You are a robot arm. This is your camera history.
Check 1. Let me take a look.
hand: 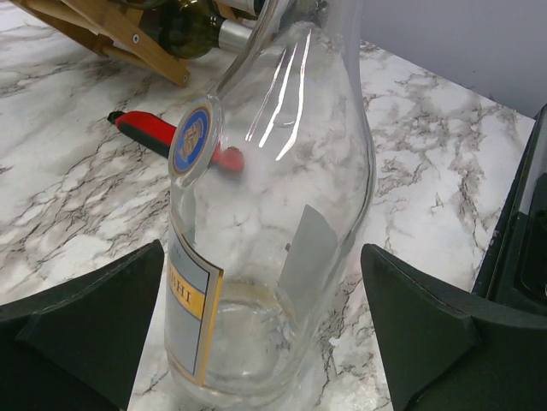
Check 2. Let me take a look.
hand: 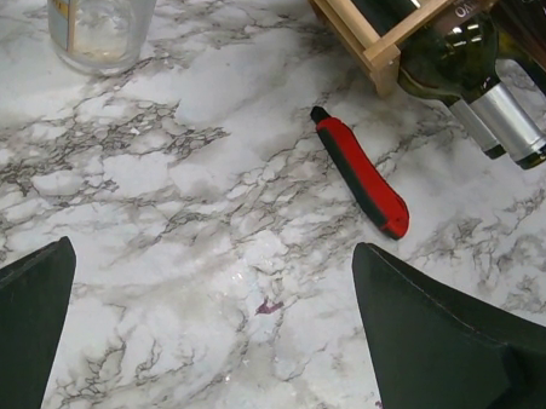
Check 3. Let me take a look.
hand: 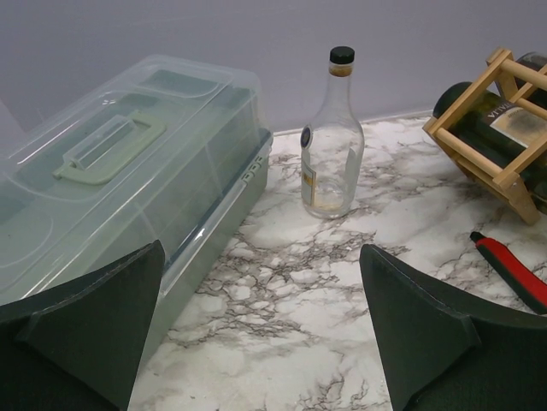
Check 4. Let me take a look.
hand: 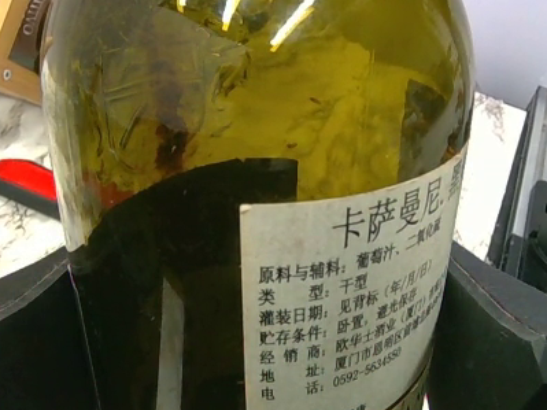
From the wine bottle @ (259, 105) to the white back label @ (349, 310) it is 1.3in.
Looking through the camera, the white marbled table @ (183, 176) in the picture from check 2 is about 16.9in away.
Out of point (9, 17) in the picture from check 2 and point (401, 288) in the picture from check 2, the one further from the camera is point (9, 17) in the picture from check 2.
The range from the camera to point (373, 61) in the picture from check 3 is 25.7in.
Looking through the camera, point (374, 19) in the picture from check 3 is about 23.3in away.
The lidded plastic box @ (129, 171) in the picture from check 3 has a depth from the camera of 12.9in.
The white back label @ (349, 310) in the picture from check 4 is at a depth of 3.1in.
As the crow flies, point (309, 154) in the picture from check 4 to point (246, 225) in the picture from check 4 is 0.5in.
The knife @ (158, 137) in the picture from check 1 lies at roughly 12.6in from the camera.
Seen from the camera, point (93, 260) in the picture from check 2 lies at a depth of 14.7in.
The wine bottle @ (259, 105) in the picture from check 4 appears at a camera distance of 2.6in.
